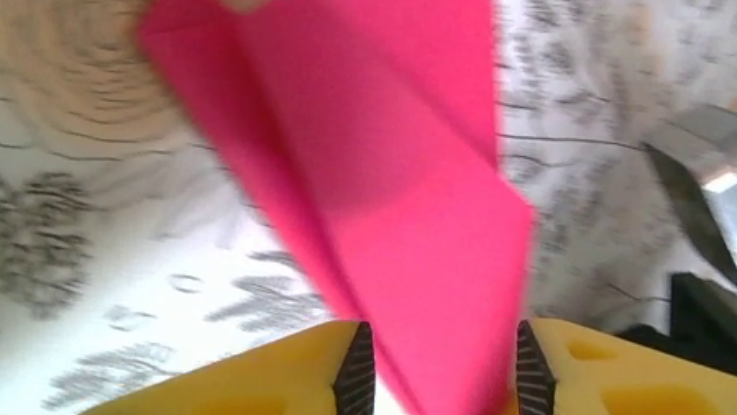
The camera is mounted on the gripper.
**Question:** Sideways move to line up with the creased magenta-pink paper sheet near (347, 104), please.
**Answer:** 19 mm to the left.

**Question:** How far does the arm still need to advance before the fingertips are even with the creased magenta-pink paper sheet?
(A) 8 mm
(B) 47 mm
(C) 26 mm
(D) 14 mm
**Answer:** B

